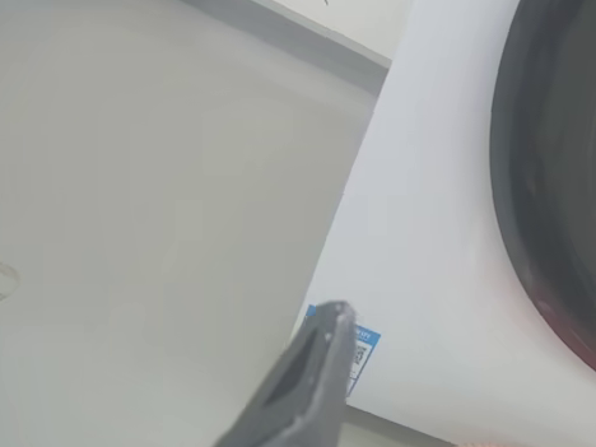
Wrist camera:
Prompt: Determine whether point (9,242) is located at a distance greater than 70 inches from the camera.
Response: No.

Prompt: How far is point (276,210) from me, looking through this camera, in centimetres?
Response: 86.8 centimetres.

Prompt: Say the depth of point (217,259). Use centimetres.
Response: 77.7 centimetres.

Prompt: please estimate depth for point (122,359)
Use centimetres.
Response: 65.2 centimetres.

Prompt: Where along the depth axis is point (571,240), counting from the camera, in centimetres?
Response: 38.5 centimetres.

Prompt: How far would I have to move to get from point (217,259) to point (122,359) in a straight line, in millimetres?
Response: 169 millimetres.

